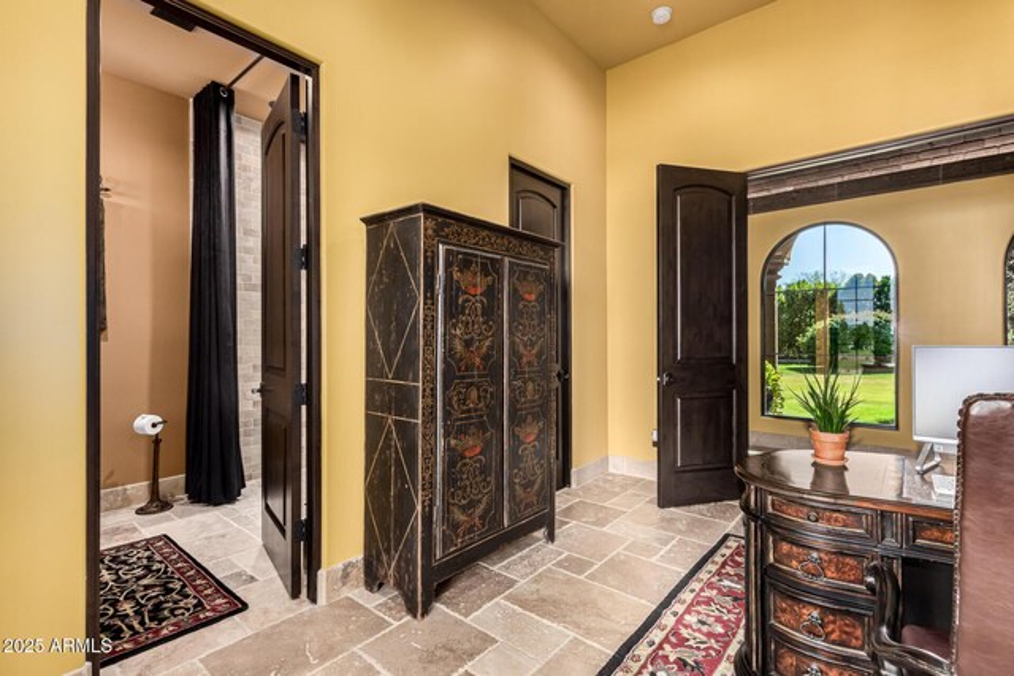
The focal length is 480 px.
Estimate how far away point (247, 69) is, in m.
3.670
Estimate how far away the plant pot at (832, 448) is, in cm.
191.5
